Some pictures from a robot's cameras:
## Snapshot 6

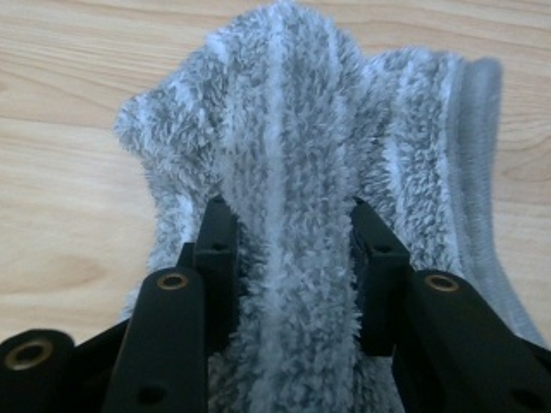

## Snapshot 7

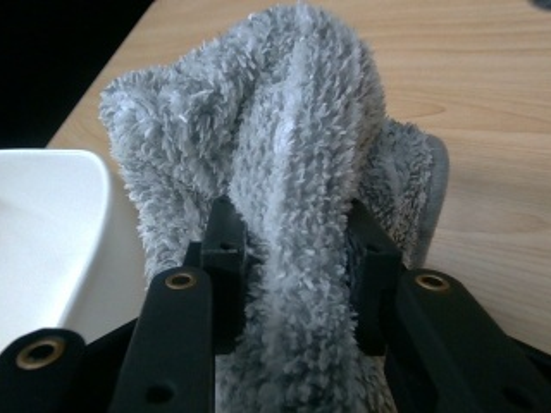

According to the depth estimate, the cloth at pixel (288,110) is 9 centimeters from the camera.
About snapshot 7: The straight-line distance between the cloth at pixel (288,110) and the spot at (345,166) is 2 centimeters.
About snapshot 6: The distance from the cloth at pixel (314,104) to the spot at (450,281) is 5 centimeters.
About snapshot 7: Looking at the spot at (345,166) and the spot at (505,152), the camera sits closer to the spot at (345,166).
